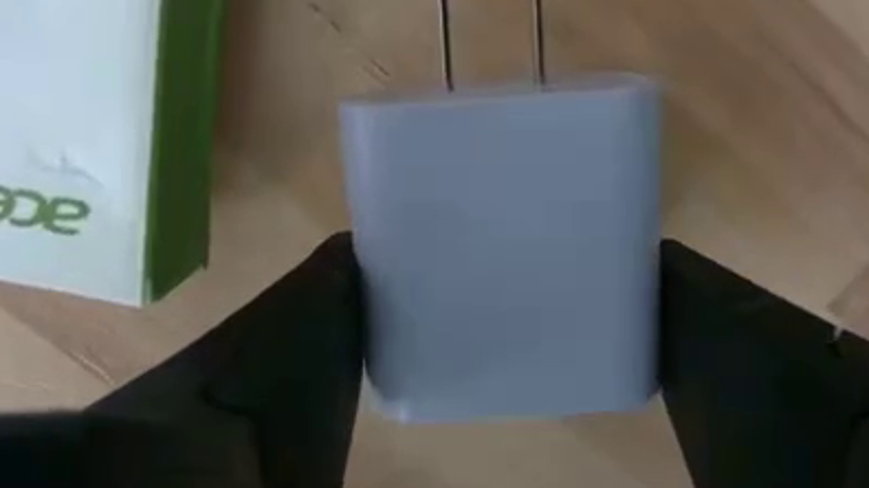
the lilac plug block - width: 40 mm
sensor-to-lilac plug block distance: 92 mm
